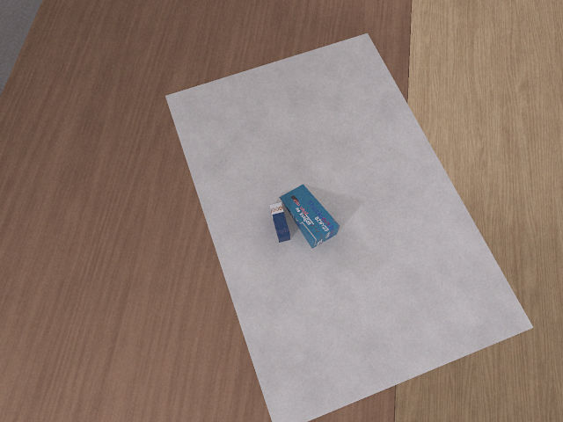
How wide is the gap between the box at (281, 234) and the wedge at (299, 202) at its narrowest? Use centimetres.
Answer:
0.7 cm
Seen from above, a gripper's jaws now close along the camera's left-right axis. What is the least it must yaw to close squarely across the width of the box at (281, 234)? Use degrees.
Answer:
13°
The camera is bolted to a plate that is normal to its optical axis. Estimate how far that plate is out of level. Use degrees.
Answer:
20°
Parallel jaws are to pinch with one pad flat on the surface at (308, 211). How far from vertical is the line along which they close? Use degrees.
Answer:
24°
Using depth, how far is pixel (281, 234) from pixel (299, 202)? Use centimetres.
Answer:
6.6 cm
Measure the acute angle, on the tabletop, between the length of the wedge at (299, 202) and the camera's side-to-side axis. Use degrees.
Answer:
60°
